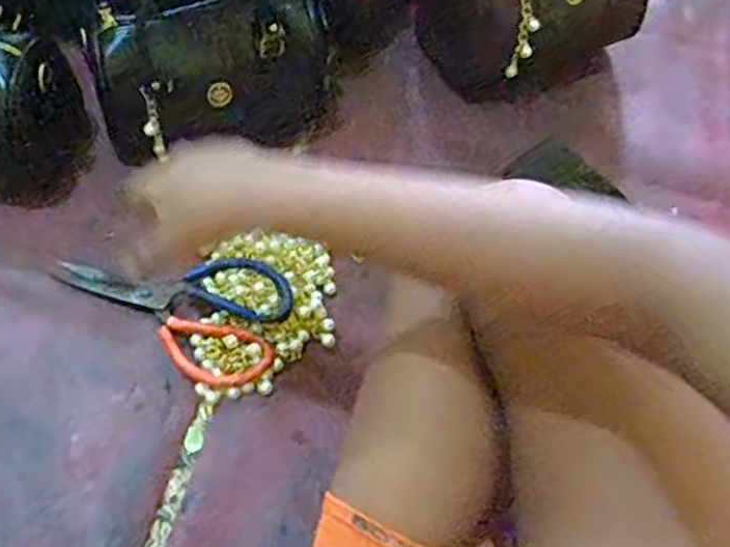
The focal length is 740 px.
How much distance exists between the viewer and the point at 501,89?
31.87 inches

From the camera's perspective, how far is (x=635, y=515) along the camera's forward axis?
48.0cm

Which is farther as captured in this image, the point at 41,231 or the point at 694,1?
the point at 694,1

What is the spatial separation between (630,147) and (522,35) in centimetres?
17.2

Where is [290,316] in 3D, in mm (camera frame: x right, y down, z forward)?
(-68, 38, 661)

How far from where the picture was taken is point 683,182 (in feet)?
2.744

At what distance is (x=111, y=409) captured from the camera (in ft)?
2.069

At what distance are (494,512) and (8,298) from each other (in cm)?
46.1

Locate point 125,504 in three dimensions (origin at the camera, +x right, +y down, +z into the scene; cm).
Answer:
(-19.4, 18.6, 59.0)

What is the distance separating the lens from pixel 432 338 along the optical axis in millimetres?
508

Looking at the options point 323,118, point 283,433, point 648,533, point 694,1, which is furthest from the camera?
point 694,1

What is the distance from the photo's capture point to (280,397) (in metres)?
0.638

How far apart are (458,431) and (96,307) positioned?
1.147 feet

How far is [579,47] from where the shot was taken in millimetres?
807

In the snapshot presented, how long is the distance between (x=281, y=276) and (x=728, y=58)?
2.127 feet

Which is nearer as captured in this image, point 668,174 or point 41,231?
point 41,231

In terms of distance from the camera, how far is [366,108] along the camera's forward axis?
804 mm

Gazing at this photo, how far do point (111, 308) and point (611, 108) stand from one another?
0.560m

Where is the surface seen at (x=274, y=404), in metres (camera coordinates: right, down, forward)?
(-0.079, 0.111, 0.633)

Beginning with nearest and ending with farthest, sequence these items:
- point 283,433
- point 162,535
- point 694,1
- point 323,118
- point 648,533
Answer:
point 648,533, point 162,535, point 283,433, point 323,118, point 694,1

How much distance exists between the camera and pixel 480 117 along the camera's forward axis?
0.815 metres

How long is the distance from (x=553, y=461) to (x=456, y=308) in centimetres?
11.4

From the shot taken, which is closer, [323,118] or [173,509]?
[173,509]
